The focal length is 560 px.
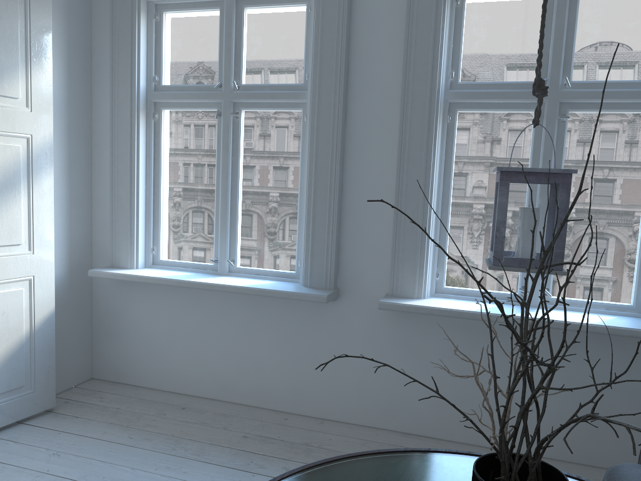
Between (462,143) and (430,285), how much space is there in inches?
29.3

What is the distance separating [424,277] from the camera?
2842 mm

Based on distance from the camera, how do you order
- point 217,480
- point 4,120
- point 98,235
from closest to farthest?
point 217,480 < point 4,120 < point 98,235

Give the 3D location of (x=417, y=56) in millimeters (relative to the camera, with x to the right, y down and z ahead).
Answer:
(474, -951, 2722)

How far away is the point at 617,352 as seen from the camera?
2.64 metres

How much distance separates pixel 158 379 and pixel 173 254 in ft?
2.55

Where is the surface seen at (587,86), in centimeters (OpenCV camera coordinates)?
(126, -78, 262)

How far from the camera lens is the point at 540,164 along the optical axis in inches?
106

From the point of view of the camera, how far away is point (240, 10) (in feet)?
10.2

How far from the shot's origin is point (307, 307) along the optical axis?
3.09 meters

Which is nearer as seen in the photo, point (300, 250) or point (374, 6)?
point (374, 6)

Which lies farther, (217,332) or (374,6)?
(217,332)

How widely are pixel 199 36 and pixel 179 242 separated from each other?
1.21m

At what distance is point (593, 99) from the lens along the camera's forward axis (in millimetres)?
2594

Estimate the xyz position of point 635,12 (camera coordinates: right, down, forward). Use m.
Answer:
(1.45, -1.09, 2.55)

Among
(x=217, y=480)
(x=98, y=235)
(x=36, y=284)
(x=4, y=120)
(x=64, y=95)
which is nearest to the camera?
(x=217, y=480)

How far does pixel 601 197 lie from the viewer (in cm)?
267

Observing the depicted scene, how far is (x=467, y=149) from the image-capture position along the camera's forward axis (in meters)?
2.83

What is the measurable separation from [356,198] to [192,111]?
114 cm

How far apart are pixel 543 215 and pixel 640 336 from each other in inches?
43.6

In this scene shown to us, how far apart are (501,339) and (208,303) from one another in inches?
65.2

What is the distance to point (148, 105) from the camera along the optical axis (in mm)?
3301
